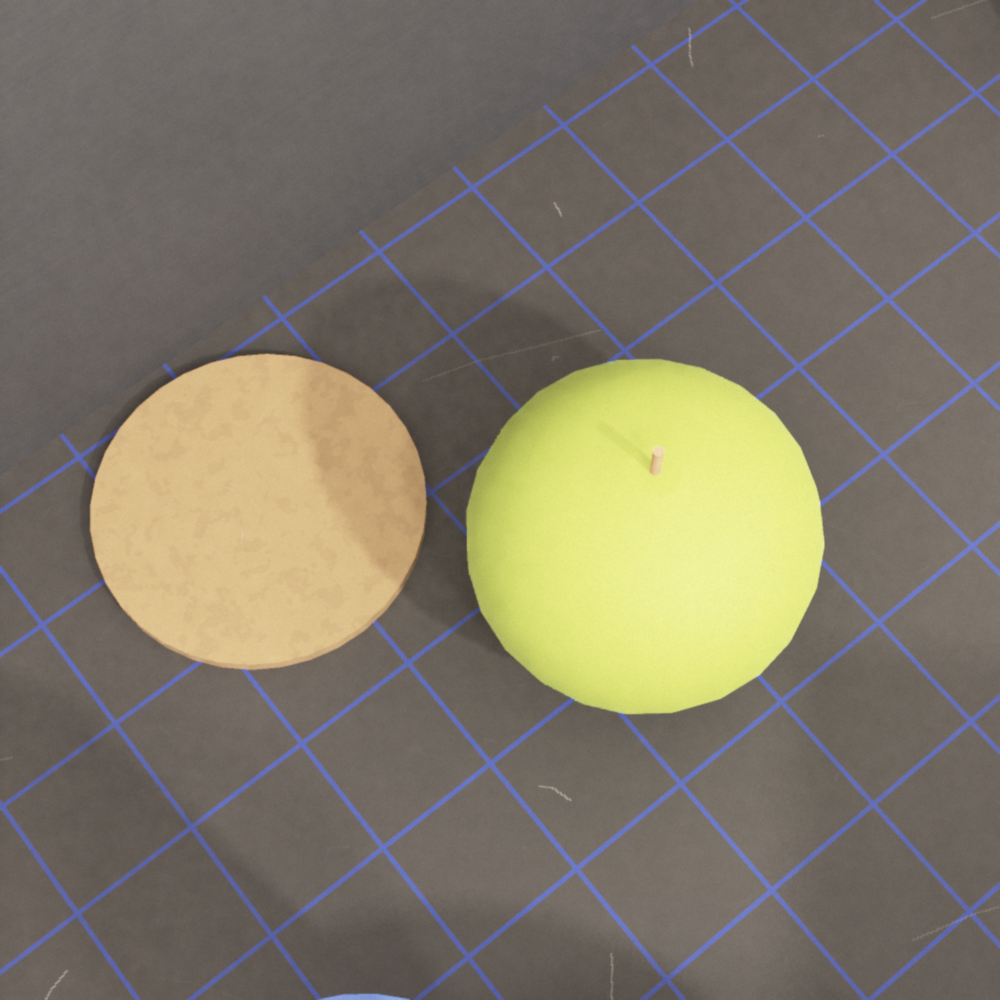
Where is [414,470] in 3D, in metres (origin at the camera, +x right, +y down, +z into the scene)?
(-0.022, -0.008, 0.461)

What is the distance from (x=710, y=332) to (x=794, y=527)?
0.342 feet

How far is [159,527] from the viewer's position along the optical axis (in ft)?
1.493

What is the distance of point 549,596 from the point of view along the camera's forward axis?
0.385 metres

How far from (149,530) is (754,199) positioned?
19.0 cm

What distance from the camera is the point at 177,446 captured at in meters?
0.464

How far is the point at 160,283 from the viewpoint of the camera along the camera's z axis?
446 mm

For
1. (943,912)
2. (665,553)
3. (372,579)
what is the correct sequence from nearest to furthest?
(665,553) < (943,912) < (372,579)

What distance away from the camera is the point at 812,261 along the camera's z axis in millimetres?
489

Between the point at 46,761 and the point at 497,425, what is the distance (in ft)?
0.468

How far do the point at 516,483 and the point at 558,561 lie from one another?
21 millimetres

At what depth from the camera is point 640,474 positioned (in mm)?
381

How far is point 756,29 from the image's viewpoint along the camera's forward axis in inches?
20.42

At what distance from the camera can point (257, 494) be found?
1.504ft

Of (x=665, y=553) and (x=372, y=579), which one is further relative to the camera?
(x=372, y=579)

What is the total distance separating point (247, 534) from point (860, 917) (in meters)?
0.178

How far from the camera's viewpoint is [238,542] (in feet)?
1.488

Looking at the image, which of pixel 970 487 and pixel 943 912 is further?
pixel 970 487

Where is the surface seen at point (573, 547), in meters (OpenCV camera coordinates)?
(0.016, 0.010, 0.381)

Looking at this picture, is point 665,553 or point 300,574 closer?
point 665,553

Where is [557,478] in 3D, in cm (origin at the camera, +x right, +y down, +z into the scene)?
(1.2, -0.5, 38.5)

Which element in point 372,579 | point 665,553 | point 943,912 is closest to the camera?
point 665,553

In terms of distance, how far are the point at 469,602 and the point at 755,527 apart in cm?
9.5
